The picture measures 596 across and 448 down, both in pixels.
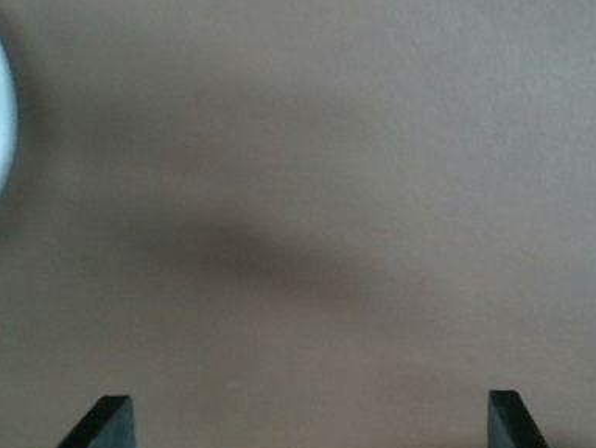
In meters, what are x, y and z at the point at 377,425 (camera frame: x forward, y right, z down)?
(0.296, 0.039, 0.097)

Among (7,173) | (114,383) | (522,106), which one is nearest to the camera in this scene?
(522,106)

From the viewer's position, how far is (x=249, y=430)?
0.300 m

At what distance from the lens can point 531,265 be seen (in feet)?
0.889

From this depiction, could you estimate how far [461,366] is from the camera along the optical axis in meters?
0.286

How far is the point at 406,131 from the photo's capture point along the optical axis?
258mm

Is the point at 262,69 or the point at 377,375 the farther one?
the point at 377,375

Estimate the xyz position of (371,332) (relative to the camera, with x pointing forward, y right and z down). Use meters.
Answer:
(0.284, 0.034, 0.050)

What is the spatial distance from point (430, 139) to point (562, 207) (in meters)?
0.069

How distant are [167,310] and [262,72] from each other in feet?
0.383

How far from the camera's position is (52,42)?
0.257 meters

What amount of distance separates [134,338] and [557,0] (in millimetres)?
241

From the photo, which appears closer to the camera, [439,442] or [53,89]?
[53,89]

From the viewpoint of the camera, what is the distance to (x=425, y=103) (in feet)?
0.834

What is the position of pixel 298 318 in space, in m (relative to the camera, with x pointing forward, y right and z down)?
(0.284, 0.001, 0.043)

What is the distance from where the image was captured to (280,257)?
27.6cm

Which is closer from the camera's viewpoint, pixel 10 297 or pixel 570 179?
pixel 570 179

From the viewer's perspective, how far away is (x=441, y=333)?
0.926 feet

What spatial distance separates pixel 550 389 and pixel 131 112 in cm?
23.3

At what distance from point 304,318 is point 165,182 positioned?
0.287 feet

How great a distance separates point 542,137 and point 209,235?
0.505 ft

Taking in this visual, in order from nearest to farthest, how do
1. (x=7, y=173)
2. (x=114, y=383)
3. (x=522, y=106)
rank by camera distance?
(x=522, y=106) < (x=7, y=173) < (x=114, y=383)

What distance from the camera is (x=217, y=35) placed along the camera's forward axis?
252 millimetres
